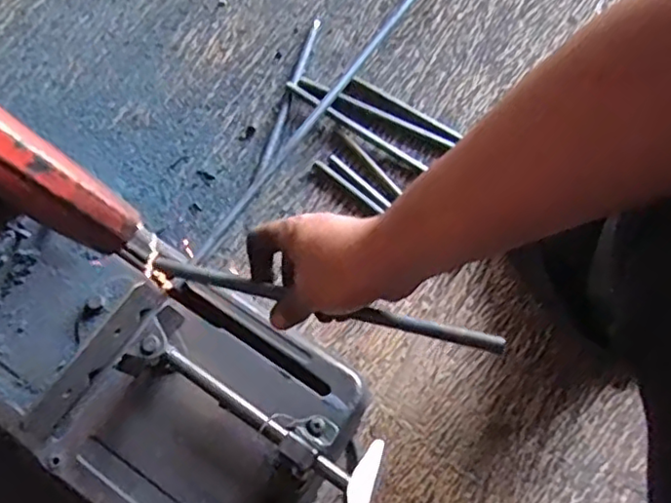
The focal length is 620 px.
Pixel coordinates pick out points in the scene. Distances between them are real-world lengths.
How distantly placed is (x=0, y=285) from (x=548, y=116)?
0.61 m

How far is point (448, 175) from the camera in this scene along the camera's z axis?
0.33 metres

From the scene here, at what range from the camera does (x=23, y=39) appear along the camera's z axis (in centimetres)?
89.8

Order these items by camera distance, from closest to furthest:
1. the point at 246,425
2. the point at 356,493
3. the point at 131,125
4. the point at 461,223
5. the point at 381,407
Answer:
the point at 461,223, the point at 356,493, the point at 246,425, the point at 381,407, the point at 131,125

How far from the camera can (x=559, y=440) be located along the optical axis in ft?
2.18

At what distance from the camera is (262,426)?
595mm

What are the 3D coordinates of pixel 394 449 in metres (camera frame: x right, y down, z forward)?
(0.065, 0.217, 0.675)

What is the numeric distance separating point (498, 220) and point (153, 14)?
73.7 cm

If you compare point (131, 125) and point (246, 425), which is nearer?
point (246, 425)

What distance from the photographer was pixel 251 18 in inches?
34.34

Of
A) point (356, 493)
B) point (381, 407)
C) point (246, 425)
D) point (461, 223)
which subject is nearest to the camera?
point (461, 223)

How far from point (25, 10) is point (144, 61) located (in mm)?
215

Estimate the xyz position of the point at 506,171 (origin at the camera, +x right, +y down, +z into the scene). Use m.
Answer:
(0.088, -0.041, 0.315)

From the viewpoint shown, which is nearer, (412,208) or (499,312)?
(412,208)

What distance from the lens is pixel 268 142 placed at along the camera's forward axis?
2.648 feet

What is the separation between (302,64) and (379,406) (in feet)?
1.50

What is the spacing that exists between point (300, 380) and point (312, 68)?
16.86 inches

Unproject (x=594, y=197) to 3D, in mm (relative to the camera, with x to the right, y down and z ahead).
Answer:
(127, -27, 301)

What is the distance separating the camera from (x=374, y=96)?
2.668 ft

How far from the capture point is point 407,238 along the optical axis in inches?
14.39

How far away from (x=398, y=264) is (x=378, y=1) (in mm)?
609

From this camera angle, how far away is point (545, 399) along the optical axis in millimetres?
679

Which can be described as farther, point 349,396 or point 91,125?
point 91,125
